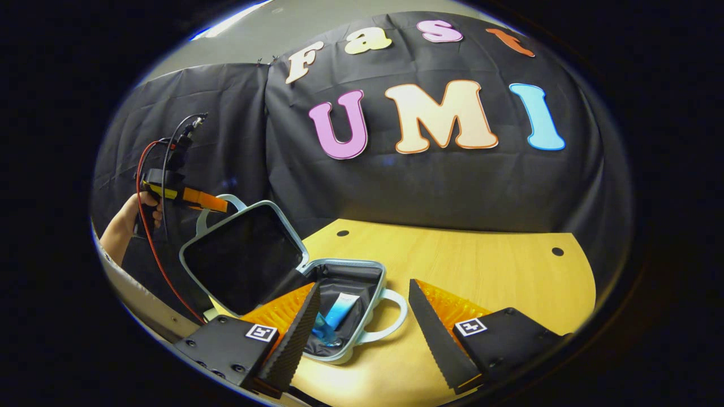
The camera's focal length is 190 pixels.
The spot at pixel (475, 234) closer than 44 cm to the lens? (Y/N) N
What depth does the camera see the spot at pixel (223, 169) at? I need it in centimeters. 67.6 cm
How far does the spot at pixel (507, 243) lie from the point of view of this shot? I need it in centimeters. 46.8 cm
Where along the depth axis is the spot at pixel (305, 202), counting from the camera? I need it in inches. 35.9 in
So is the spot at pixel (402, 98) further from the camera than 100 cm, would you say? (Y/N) N
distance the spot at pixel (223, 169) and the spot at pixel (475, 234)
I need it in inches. 45.5 in
